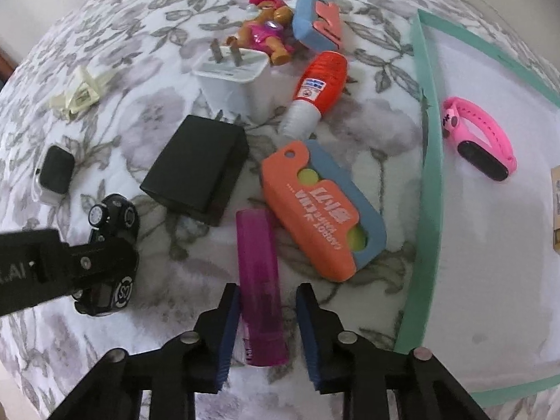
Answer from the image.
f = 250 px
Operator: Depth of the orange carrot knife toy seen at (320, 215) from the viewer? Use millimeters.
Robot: 112 millimeters
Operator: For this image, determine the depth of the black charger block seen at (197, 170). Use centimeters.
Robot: 11.7 centimeters
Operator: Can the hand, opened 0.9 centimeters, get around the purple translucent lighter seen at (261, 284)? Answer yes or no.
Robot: No
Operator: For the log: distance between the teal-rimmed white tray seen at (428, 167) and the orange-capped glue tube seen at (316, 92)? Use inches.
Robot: 3.1 inches
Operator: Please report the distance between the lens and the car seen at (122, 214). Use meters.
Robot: 0.124 meters
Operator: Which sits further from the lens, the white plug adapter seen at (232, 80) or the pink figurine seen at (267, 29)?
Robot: The pink figurine
